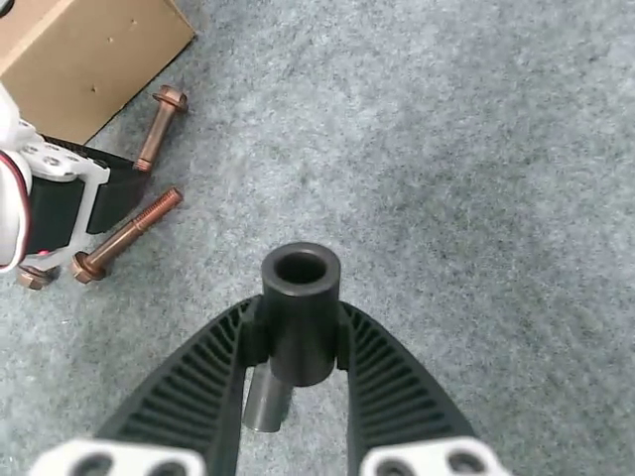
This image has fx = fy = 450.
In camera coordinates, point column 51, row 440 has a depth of 9.8 inches.
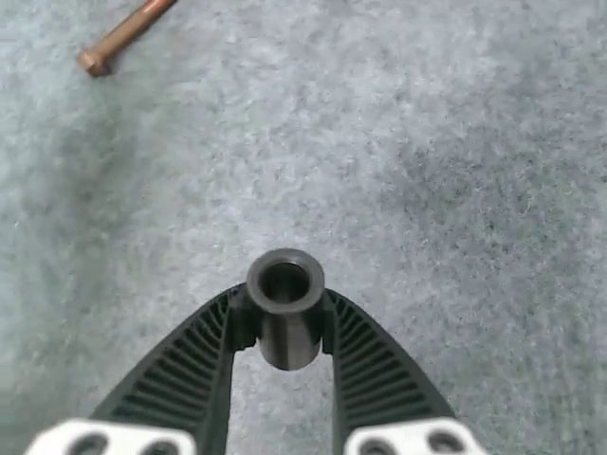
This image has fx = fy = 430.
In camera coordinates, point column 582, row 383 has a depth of 7.9 inches.
